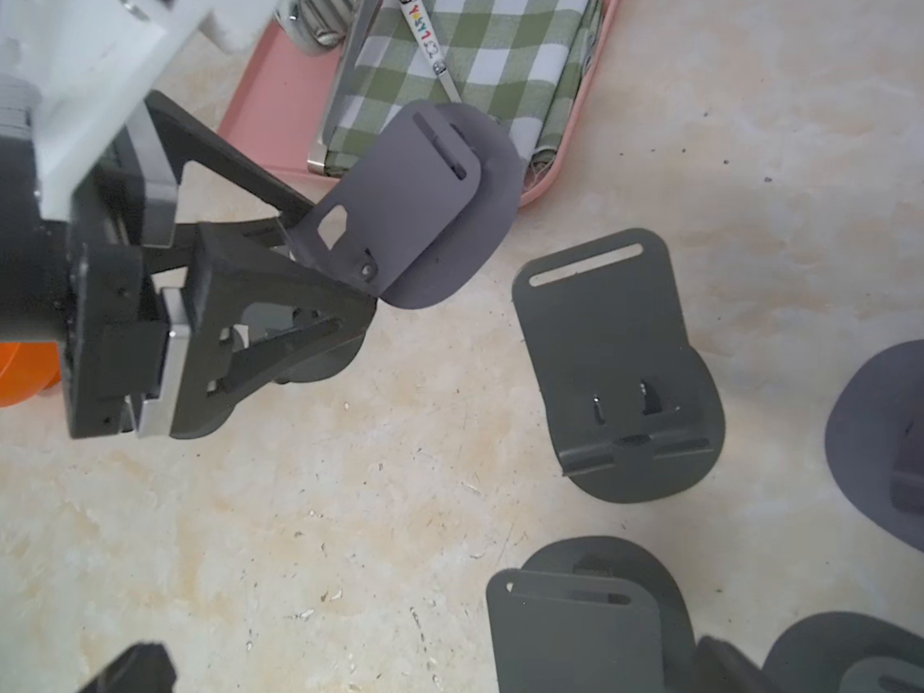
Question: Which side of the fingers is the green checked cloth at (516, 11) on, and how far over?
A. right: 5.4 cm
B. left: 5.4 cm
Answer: A.

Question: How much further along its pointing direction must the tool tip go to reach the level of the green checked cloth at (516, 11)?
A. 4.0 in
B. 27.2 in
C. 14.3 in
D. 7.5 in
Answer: C.

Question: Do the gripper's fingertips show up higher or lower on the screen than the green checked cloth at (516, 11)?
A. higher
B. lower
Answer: B.

